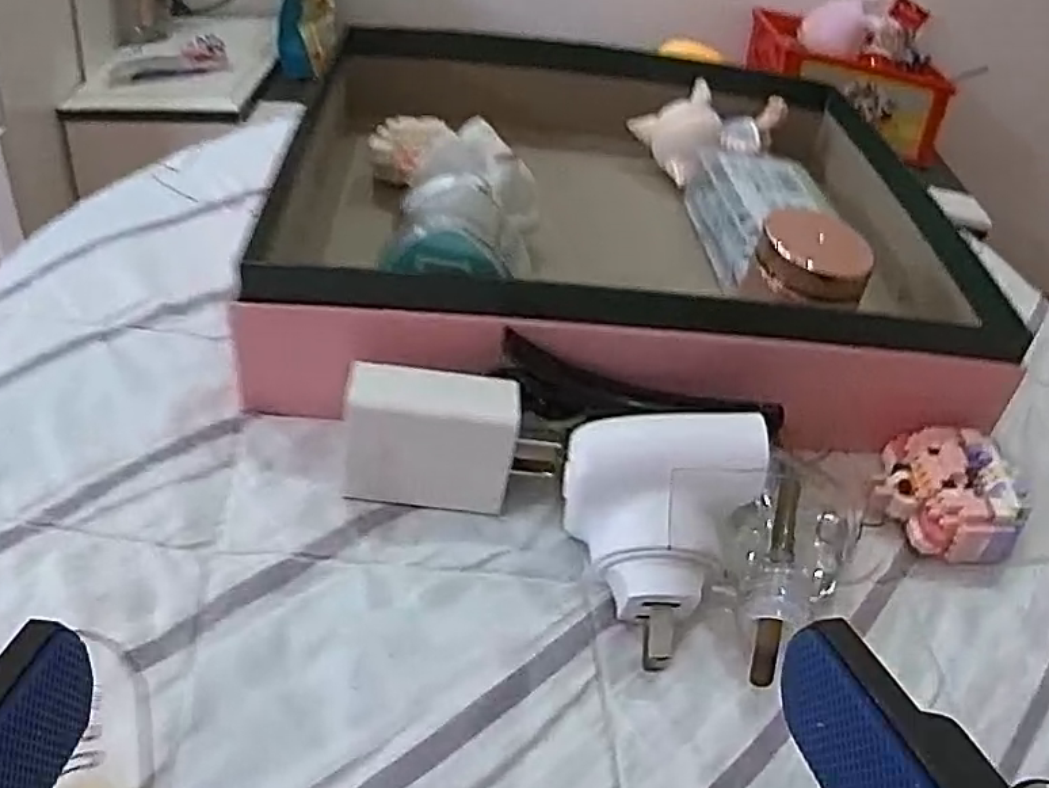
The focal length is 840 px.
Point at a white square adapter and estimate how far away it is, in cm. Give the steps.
Pixel: (430, 437)
Endpoints: (343, 429), (515, 449)
Size in pixels = √((515 - 343)² + (449 - 429)²) = 173 px
True size ≈ 4.9 cm
Distance from the camera = focal length · true size / size in pixels = 840 · 4.9 / 173 = 23.8 cm
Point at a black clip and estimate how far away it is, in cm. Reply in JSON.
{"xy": [586, 383], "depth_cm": 25.3}
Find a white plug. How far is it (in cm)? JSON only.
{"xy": [660, 498], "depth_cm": 21.4}
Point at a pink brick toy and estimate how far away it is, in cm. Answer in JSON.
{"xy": [958, 491], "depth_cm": 23.6}
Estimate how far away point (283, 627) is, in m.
0.216
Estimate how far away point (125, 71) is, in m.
1.151
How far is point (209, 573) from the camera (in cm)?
22.8
